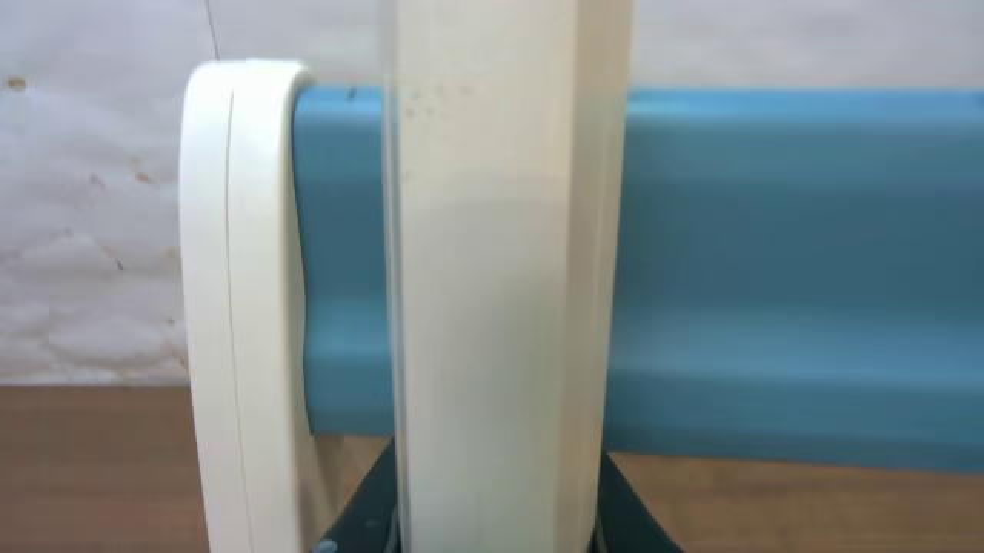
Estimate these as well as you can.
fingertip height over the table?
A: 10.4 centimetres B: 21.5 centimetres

B

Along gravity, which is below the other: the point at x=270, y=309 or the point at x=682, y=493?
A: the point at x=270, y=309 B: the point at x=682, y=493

B

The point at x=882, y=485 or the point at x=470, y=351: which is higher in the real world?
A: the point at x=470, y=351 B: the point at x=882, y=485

A

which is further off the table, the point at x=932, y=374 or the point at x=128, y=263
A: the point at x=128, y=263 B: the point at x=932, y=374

B

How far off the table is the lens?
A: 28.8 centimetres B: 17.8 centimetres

A

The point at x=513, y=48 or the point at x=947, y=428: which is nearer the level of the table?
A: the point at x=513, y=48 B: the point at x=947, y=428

B

